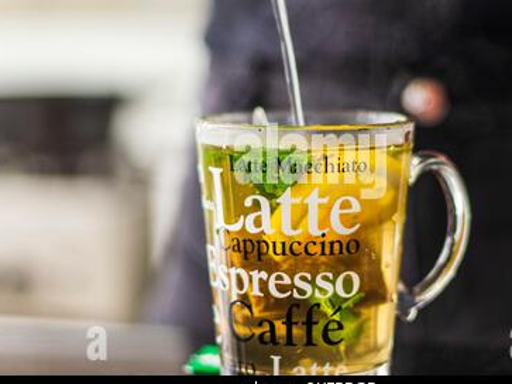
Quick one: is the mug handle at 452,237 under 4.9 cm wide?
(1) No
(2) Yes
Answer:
(2) Yes
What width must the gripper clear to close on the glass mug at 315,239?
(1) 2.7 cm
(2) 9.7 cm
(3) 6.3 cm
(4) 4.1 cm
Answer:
(2) 9.7 cm
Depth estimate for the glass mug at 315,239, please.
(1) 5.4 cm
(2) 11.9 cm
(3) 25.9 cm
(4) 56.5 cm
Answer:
(4) 56.5 cm
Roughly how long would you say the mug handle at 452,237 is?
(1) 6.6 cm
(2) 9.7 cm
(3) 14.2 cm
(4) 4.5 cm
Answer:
(1) 6.6 cm
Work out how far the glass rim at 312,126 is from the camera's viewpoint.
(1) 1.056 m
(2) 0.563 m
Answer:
(2) 0.563 m
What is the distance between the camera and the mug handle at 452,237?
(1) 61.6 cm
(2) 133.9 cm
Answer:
(1) 61.6 cm
